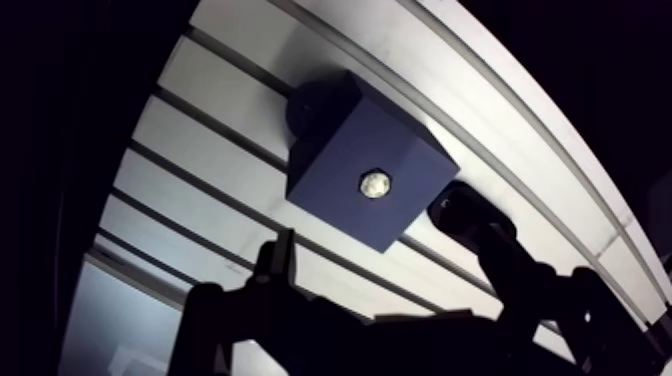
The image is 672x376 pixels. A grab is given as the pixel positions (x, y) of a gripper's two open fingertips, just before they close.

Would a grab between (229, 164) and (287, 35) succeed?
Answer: No

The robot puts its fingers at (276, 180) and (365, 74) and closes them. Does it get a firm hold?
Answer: Yes

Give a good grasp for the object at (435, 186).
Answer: [[281, 184], [363, 73]]

